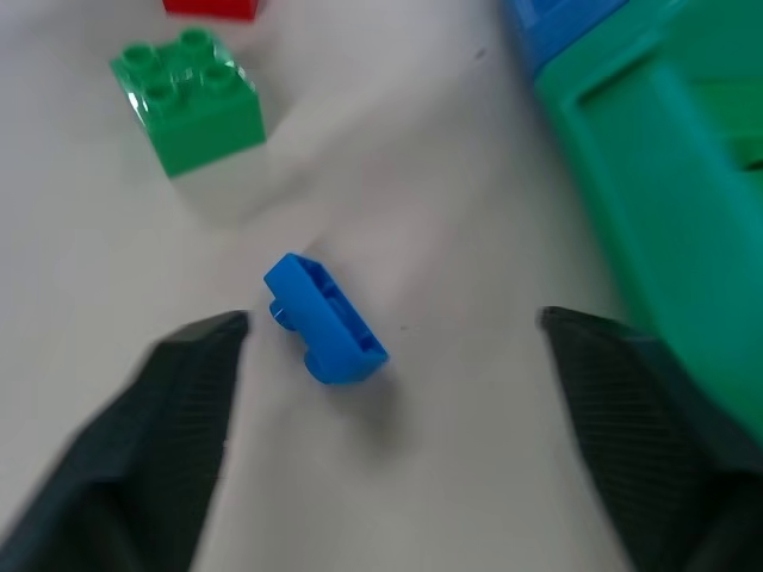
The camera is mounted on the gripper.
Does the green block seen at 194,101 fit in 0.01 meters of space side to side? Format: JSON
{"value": false}
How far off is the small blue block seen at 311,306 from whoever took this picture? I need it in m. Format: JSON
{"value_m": 0.11}
